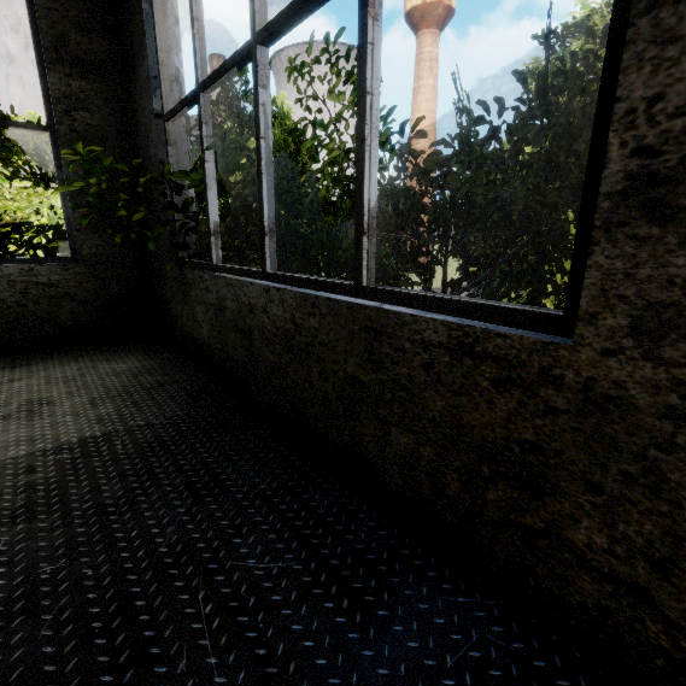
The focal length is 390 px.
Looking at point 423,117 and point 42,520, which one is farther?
point 423,117

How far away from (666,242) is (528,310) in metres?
0.38

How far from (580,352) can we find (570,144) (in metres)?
4.56

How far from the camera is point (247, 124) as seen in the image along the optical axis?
13.5 meters

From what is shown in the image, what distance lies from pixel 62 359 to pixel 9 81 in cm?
7550

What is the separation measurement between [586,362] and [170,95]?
404 cm

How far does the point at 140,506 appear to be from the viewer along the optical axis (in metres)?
1.75

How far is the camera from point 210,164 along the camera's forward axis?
2968 mm

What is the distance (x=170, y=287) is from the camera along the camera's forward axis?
3996mm

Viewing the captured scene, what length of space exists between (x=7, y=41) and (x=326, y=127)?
77.3 m

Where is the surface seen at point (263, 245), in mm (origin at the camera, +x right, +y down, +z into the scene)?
(-501, -614, 2423)

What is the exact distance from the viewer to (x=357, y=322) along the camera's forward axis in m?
1.71

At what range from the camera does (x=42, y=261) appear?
13.3ft

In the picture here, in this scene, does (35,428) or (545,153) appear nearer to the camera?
(35,428)

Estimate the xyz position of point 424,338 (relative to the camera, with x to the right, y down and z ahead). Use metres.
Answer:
(0.30, -0.02, 1.42)

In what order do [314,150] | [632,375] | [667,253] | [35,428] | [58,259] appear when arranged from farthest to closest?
1. [314,150]
2. [58,259]
3. [35,428]
4. [632,375]
5. [667,253]

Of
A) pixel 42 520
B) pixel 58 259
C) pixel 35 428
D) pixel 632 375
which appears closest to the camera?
pixel 632 375

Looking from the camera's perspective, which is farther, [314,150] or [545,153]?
[314,150]

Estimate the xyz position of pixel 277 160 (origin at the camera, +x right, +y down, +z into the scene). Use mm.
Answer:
(-2494, -6958, 14769)

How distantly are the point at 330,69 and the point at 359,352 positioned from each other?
13.1 ft

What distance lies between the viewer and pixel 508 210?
4483 mm

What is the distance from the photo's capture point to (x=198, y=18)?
107 inches

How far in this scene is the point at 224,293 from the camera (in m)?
2.86
